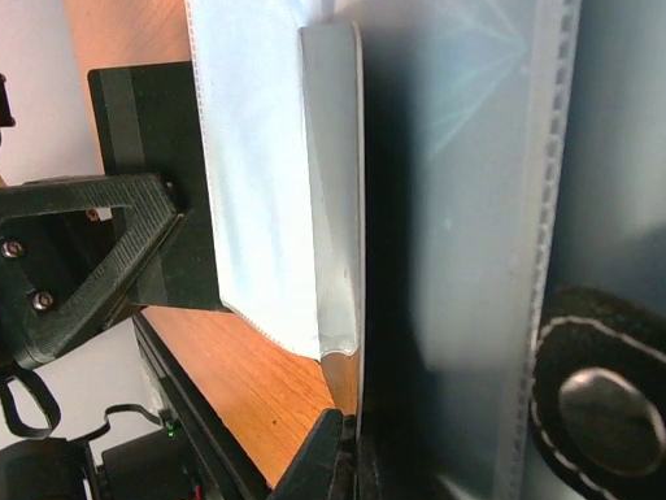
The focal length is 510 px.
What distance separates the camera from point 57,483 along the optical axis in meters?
0.33

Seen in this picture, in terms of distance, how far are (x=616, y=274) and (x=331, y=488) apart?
4.2 centimetres

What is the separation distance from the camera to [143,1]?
23.8 cm

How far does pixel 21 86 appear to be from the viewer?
1.857 feet

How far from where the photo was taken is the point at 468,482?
0.08 meters

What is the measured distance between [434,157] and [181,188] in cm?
12.2

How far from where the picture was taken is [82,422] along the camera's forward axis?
656 millimetres

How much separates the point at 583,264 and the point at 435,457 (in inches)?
1.69

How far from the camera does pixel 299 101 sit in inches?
4.18

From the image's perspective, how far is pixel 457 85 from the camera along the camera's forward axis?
66mm

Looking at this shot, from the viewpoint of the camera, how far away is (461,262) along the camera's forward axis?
0.07 metres

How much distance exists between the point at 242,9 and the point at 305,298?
67 mm

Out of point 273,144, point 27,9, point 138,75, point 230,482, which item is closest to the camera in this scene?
point 273,144

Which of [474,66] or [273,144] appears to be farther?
[273,144]

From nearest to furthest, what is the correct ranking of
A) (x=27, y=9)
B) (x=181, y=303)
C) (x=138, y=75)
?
(x=138, y=75), (x=181, y=303), (x=27, y=9)

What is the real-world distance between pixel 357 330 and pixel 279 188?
43 millimetres

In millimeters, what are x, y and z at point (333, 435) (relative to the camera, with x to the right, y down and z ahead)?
(0, 28, 76)

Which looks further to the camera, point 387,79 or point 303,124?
point 303,124

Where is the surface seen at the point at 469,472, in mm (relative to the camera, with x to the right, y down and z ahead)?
(21, 34, 77)

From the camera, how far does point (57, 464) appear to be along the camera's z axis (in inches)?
13.48

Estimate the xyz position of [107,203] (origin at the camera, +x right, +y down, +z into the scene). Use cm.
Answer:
(-7.7, -1.6, 17.6)

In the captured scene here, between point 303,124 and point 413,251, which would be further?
point 303,124

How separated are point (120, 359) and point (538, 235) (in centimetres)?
69.2
